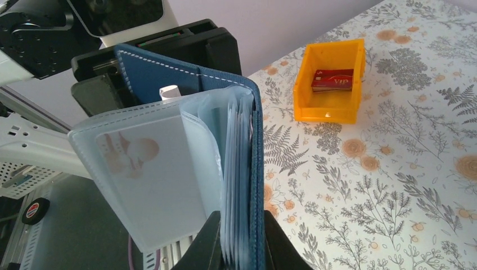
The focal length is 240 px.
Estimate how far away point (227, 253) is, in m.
0.064
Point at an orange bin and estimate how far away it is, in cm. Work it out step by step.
Location: (340, 112)
Endpoints: (297, 78), (360, 81)
Size in the image = √((360 − 297)² + (81 − 78)²) = 63 px
True size ≈ 12.0 cm
Depth = focal length × true size / size in the image = 240 × 12.0 / 63 = 45.7 cm
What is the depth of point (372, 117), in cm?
47.7
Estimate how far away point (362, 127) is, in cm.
47.3
